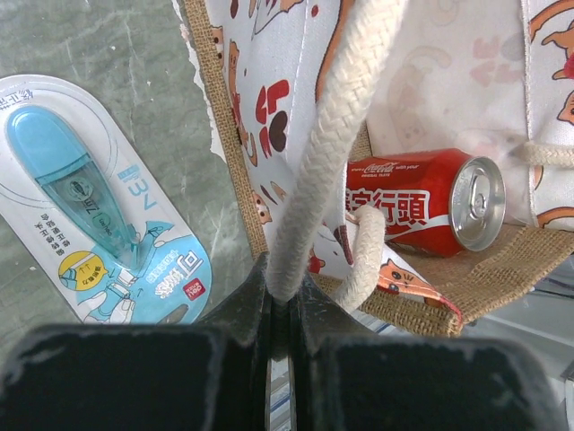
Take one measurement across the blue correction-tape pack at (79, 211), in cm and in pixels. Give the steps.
True span ≈ 7.4 cm
Endpoints: (28, 248), (144, 166)
Apparent span = √((144 − 28)² + (248 − 166)²) = 142 px
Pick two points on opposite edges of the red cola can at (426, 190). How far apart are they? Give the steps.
True span ≈ 6.1 cm
Endpoints: (426, 152), (426, 250)
Apparent span = 250 − 152 = 98 px
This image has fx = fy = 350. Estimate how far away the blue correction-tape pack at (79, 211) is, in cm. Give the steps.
Distance from the camera = focal length × true span / apparent span = 350 × 7.4 / 142 = 18.2 cm
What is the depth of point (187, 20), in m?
0.216
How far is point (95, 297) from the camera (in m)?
0.200
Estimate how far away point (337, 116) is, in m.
0.070
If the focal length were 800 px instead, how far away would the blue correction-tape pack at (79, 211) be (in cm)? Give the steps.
Distance from the camera = focal length × true span / apparent span = 800 × 7.4 / 142 = 41.7 cm
